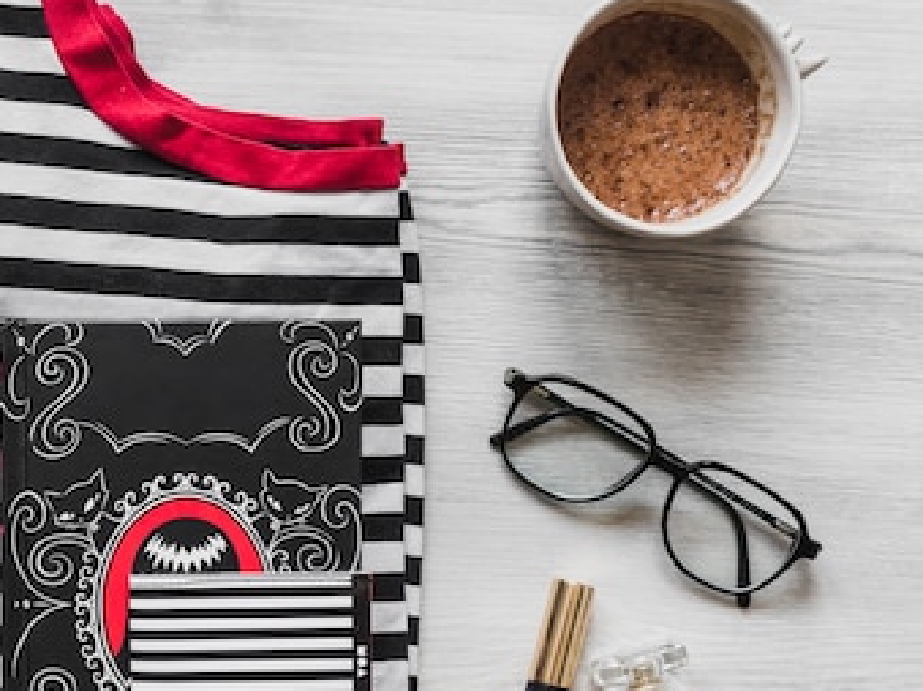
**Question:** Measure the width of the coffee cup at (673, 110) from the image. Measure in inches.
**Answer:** 3.6 inches

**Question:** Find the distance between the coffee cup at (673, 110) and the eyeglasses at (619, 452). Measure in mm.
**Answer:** 131 millimetres

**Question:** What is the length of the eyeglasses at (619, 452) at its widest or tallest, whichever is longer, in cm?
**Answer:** 12.4 centimetres

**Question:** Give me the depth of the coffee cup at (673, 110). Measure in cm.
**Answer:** 84.8 centimetres

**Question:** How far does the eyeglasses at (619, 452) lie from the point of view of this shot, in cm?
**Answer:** 88.2 centimetres

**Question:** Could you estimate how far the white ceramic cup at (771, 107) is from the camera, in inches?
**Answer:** 33.3 inches

